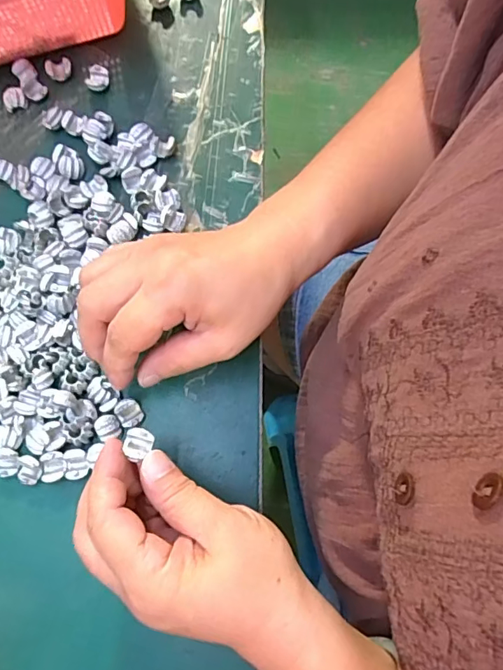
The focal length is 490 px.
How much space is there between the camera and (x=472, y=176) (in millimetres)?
198

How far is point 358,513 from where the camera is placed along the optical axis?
0.873 ft

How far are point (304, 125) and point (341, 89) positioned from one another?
0.473 feet

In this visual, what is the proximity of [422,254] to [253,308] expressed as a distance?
8.4 cm

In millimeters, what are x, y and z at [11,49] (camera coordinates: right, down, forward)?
(-168, -199, 348)

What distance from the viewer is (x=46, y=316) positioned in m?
0.302

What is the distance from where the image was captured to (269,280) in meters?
0.252

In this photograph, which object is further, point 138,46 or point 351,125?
point 138,46

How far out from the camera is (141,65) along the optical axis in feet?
1.218

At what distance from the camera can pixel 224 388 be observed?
0.300 m

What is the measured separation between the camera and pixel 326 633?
0.688 feet

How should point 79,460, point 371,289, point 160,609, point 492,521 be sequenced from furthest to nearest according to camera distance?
point 79,460
point 371,289
point 160,609
point 492,521

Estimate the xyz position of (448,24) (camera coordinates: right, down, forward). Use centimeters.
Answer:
(10.3, -16.2, 27.4)

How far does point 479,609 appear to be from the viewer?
15.3 cm

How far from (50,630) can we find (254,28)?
1.386 feet

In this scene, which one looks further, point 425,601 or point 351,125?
point 351,125

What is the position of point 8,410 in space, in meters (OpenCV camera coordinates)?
(-0.146, 0.046, 0.286)

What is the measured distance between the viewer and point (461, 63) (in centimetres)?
24.3

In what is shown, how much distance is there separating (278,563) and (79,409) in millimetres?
147

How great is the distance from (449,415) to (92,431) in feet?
0.642

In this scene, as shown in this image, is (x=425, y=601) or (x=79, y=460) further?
(x=79, y=460)

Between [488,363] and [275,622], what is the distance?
13.5cm

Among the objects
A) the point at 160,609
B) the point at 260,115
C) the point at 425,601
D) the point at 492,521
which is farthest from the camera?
the point at 260,115
